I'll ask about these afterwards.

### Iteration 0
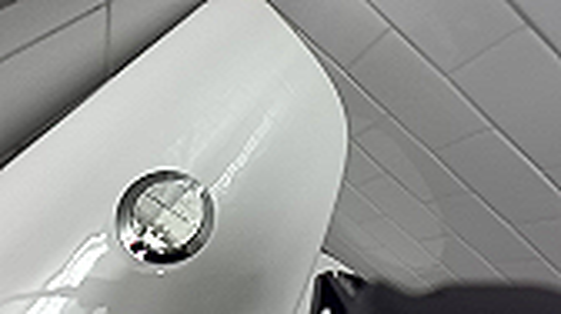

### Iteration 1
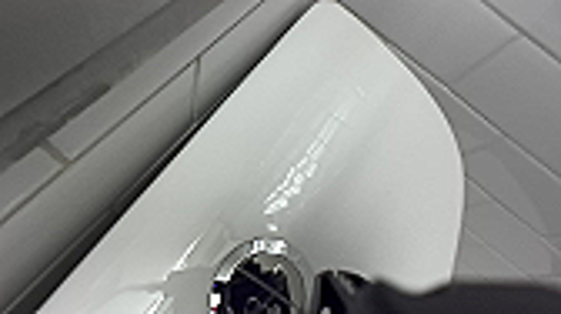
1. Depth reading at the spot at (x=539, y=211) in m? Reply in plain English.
The image puts the spot at (x=539, y=211) at a depth of 0.345 m.
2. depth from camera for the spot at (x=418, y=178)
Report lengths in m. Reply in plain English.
Judging by eye, the spot at (x=418, y=178) is 0.219 m from the camera.
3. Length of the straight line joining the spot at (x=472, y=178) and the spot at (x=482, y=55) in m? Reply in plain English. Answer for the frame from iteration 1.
The straight-line distance between the spot at (x=472, y=178) and the spot at (x=482, y=55) is 0.166 m.
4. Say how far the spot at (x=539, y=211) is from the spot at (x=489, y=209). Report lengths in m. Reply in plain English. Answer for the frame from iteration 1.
Measured in 3D, the distance from the spot at (x=539, y=211) to the spot at (x=489, y=209) is 0.051 m.
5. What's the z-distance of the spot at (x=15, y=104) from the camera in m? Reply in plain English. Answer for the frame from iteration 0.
Along the camera's viewing axis, the spot at (x=15, y=104) is 0.174 m out.
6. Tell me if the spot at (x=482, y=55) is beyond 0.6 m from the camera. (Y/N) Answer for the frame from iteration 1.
N
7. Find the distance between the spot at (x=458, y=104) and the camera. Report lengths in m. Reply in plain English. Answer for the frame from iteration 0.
The depth of the spot at (x=458, y=104) is 0.322 m.
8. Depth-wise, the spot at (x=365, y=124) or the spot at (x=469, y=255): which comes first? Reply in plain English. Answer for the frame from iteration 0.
Comparing the spot at (x=365, y=124) and the spot at (x=469, y=255), the smaller distance from the camera belongs to the spot at (x=365, y=124).
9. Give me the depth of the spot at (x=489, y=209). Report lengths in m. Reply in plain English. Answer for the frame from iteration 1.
The spot at (x=489, y=209) has a depth from the camera of 0.386 m.
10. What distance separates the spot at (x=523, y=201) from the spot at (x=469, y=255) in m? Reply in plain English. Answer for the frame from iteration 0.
The vector from the spot at (x=523, y=201) to the spot at (x=469, y=255) has a length of 0.154 m.
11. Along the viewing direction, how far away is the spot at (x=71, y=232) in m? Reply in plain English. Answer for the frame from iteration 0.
Along the camera's viewing axis, the spot at (x=71, y=232) is 0.172 m out.
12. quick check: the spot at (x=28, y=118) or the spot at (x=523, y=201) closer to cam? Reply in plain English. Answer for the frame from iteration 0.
In the comparison between the spot at (x=28, y=118) and the spot at (x=523, y=201), the closer to the camera is the spot at (x=28, y=118).
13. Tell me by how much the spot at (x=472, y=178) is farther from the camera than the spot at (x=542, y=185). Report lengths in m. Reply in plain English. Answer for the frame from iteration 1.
Along the viewing axis, the spot at (x=472, y=178) lies beyond the spot at (x=542, y=185) by 0.050 m.
